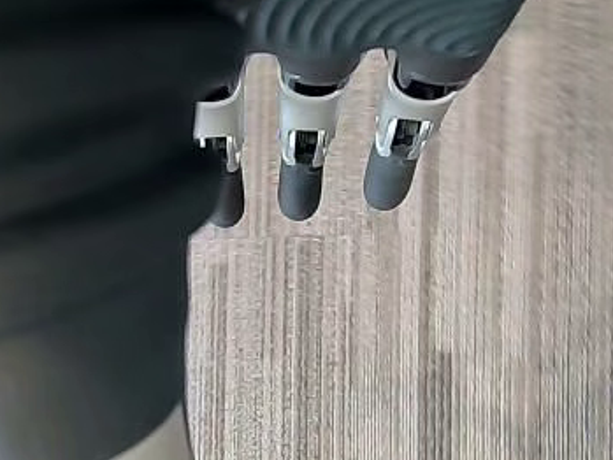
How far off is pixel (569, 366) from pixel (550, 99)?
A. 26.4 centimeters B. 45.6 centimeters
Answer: A. 26.4 centimeters
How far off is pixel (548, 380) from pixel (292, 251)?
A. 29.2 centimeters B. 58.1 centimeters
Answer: A. 29.2 centimeters
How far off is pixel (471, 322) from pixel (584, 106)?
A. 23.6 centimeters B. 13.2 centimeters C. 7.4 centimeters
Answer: A. 23.6 centimeters
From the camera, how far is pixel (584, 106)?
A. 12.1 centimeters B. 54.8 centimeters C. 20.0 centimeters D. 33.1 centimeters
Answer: B. 54.8 centimeters
